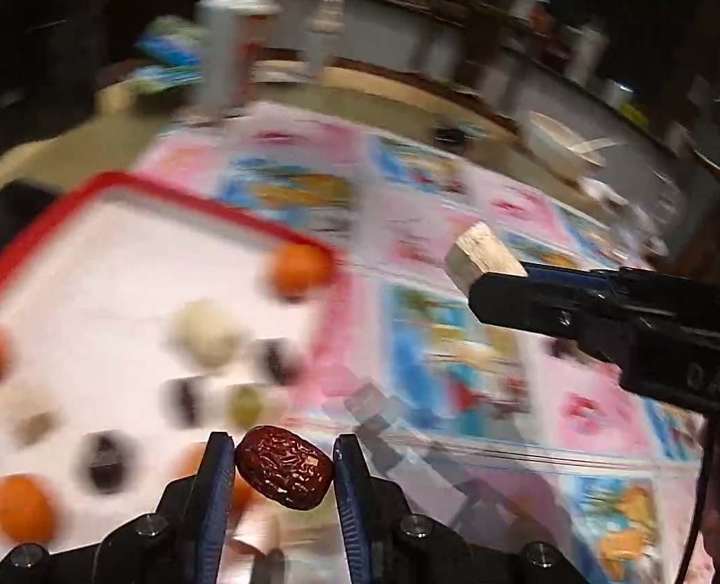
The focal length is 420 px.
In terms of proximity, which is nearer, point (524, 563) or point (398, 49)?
point (524, 563)

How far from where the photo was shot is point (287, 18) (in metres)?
1.334

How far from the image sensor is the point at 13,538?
0.370 feet

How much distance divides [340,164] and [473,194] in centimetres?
17.5

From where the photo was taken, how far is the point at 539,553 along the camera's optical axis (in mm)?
67

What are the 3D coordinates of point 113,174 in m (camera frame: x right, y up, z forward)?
(-0.186, 0.097, 0.279)

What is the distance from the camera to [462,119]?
2.660ft

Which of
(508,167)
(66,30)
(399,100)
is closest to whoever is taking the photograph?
(66,30)

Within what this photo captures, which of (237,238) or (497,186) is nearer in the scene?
(237,238)

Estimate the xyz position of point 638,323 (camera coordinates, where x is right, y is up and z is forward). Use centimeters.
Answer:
(7.6, -0.6, 9.6)

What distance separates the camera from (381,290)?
1.087 feet

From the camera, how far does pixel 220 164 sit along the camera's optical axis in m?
0.386

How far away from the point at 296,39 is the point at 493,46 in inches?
28.57

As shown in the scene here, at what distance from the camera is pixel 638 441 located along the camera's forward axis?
32.4cm

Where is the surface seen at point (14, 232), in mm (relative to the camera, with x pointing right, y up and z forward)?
(-256, 54, 240)

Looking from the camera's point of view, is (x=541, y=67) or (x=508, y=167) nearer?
(x=508, y=167)

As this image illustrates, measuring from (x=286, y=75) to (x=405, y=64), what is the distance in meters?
0.952

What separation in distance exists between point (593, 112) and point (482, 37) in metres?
0.564

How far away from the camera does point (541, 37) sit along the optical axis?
4.215ft

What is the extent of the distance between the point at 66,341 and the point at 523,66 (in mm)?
1666

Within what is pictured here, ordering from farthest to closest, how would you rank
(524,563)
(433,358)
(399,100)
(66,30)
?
(399,100) → (66,30) → (433,358) → (524,563)

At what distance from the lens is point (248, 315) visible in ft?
0.872

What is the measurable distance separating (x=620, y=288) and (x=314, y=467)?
147 millimetres
